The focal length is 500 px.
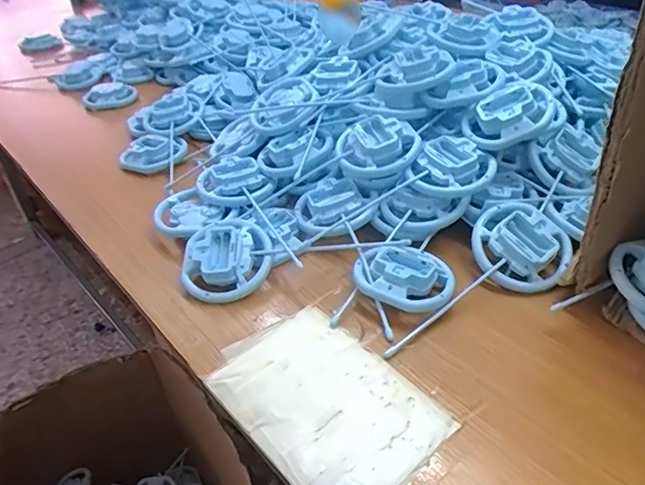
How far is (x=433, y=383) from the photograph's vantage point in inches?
17.86

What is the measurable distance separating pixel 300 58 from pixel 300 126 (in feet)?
0.665

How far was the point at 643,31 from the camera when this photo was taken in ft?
1.155

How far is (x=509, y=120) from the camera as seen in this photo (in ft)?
1.893

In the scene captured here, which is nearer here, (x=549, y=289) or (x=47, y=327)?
(x=549, y=289)

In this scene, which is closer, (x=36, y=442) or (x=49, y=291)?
(x=36, y=442)

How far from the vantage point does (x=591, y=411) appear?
41.8 centimetres

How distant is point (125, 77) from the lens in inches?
56.61

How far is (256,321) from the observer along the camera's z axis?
535 millimetres

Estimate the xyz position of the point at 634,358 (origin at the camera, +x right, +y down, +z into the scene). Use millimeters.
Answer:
(281, 104, 454)

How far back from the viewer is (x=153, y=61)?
1424mm

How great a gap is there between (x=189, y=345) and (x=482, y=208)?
36.3cm

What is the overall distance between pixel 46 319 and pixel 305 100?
158.7cm

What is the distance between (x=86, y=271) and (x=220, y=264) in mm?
1807

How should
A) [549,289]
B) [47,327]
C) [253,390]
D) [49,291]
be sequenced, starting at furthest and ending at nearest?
[49,291] > [47,327] > [549,289] > [253,390]

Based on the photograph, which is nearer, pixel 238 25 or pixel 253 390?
pixel 253 390

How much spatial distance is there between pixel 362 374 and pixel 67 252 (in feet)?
7.026

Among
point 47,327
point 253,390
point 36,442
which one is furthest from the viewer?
point 47,327

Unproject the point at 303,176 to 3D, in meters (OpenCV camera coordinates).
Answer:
(-0.024, -0.086, 0.658)

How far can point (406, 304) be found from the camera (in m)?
0.505

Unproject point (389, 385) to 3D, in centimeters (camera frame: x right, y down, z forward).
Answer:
(6.0, 12.8, 45.0)

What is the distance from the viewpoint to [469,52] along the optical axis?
710 millimetres

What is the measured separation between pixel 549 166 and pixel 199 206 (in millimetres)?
452
